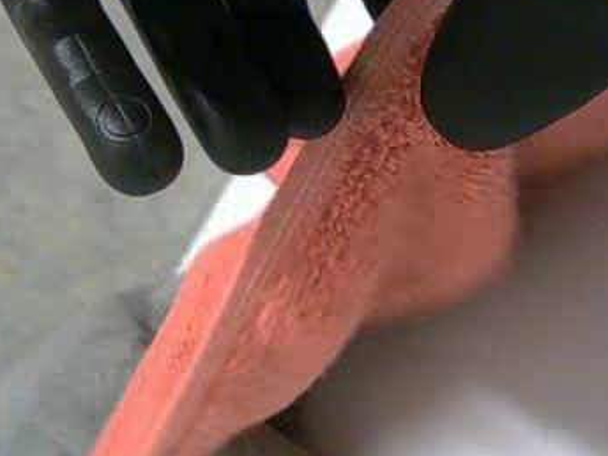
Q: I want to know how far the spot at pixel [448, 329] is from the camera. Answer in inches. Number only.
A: 10.4
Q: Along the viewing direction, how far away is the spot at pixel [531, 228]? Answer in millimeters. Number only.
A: 250
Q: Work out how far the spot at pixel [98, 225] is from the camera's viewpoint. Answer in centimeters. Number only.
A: 67.0
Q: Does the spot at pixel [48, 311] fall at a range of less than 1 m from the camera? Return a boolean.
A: True
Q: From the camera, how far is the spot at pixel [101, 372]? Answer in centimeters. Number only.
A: 31.9
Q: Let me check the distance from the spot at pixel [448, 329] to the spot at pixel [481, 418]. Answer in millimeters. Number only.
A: 42
